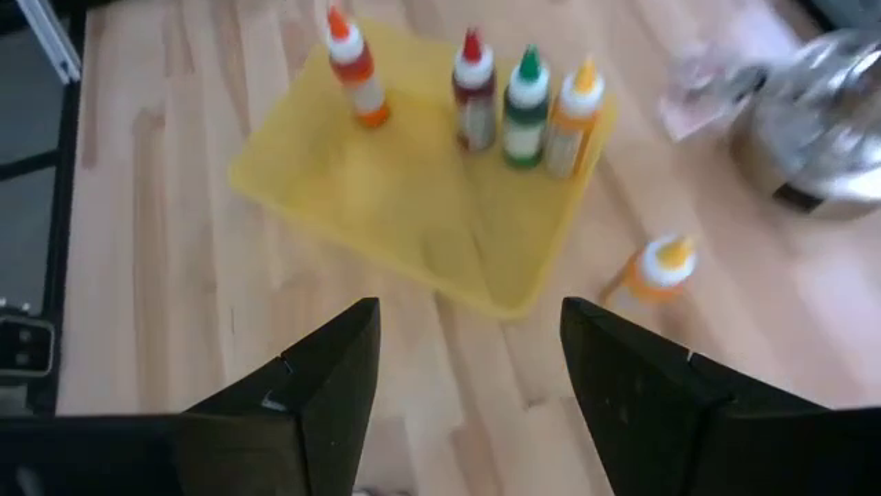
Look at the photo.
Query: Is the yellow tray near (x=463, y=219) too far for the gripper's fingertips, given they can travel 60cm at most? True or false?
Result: false
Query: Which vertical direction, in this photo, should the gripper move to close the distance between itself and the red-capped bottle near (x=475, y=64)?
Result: up
